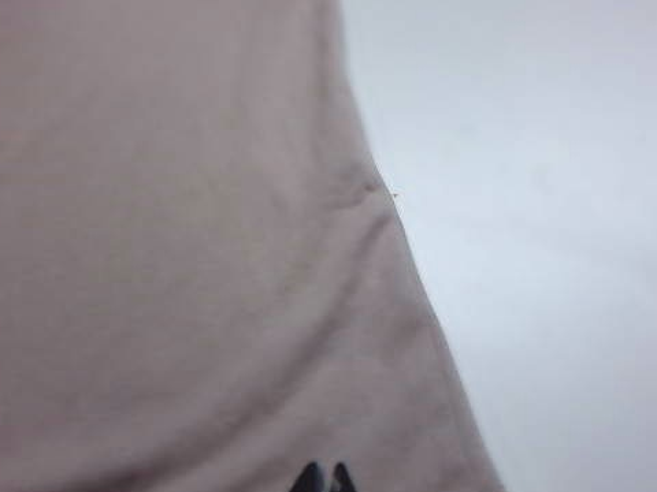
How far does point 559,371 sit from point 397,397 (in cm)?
6.4

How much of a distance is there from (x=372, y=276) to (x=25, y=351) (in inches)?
6.51

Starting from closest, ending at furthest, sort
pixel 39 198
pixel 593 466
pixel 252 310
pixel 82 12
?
1. pixel 593 466
2. pixel 252 310
3. pixel 39 198
4. pixel 82 12

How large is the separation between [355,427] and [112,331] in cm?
12.5

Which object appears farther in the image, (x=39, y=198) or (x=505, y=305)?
(x=39, y=198)

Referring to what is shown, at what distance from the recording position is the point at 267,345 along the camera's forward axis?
0.275 metres

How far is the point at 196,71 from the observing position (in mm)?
382

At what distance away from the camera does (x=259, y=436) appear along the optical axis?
254 millimetres

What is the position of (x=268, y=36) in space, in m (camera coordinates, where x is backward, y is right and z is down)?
(-0.386, -0.036, -0.129)

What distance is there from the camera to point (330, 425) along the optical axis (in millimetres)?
249

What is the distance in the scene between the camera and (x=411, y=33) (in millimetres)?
362

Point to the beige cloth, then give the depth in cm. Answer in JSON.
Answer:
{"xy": [141, 226], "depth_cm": 32.6}

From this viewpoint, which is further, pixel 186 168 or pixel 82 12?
pixel 82 12

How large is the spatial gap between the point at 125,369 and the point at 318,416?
0.093 m

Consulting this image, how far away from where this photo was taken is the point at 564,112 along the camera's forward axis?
0.304 metres

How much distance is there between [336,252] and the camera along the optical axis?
29.2 centimetres

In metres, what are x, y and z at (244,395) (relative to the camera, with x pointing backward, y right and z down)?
(-0.265, -0.035, 0.063)

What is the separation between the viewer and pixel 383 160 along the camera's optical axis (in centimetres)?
31.5
